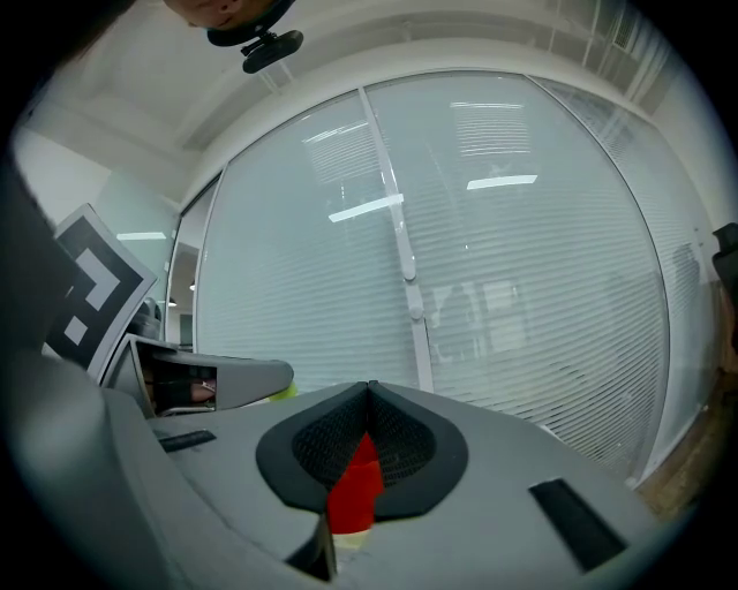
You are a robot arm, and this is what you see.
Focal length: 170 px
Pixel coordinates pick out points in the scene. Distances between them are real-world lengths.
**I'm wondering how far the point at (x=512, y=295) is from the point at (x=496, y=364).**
0.168 m

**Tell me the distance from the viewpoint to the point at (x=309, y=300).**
0.498 m

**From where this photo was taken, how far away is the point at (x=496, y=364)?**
0.338 m

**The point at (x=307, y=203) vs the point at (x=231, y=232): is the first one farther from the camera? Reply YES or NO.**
NO

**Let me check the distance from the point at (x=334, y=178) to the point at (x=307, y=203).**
0.134 m

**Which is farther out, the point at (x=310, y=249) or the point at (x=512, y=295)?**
the point at (x=310, y=249)

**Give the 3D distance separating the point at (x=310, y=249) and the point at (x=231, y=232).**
0.540 m

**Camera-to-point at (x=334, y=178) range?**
0.546 m

